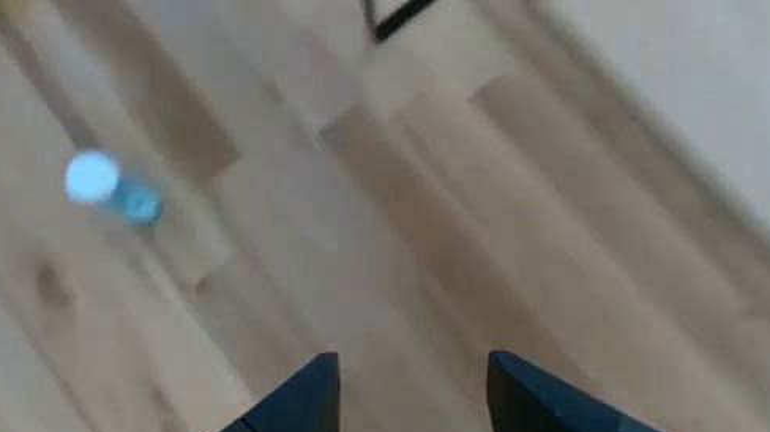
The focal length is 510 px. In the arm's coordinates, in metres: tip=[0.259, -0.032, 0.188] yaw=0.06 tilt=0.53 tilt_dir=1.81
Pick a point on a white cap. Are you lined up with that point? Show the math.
White cap: pixel (95, 171)
Where the gripper would land: (427, 370)
Error right in the image ~ -0.177 m
Error up in the image ~ 0.106 m
Image right, in the arm's axes = (cos(yaw), sin(yaw)) = (cos(0.06), sin(0.06)) = (0.998, 0.060)
Image up, in the arm's axes = (-sin(yaw), cos(yaw)) = (-0.060, 0.998)
Move = error right * image right + error up * image up = -0.177 * (0.998, 0.060) + 0.106 * (-0.060, 0.998) = (-0.183, 0.095) m
New position = tip + move = (0.259, -0.032) + (-0.183, 0.095) = (0.076, 0.063) m
Distance to move = sqrt((-0.183)**2 + 0.095**2) = 0.206 m
Lined up (within 0.02 m)? 0.206 >= 0.02, so no
